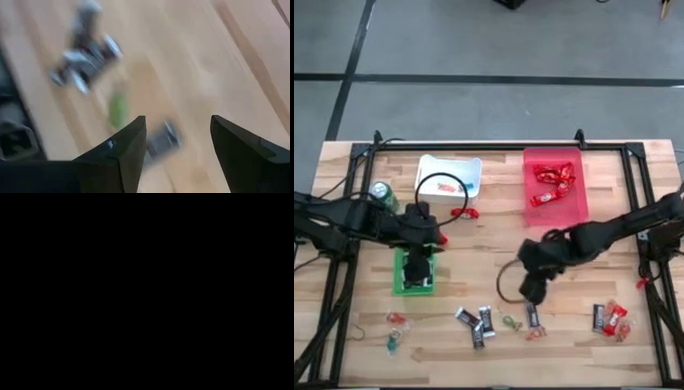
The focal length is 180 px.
As shown by the wrist cam, the gripper reaches the dark-wrapped candy at [165, 140] in aim by moving down.
Counting only the direction the gripper points, the dark-wrapped candy at [165, 140] is ahead of the jaw tips by 3 inches.
